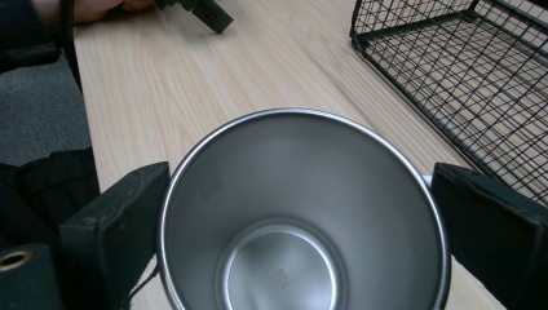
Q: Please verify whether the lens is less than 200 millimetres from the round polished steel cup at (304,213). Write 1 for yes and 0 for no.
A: 1
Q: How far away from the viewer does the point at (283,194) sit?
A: 105 millimetres
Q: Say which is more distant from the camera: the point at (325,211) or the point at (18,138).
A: the point at (18,138)
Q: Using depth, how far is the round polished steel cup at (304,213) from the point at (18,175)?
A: 297 millimetres
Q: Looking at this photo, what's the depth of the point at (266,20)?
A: 346 millimetres
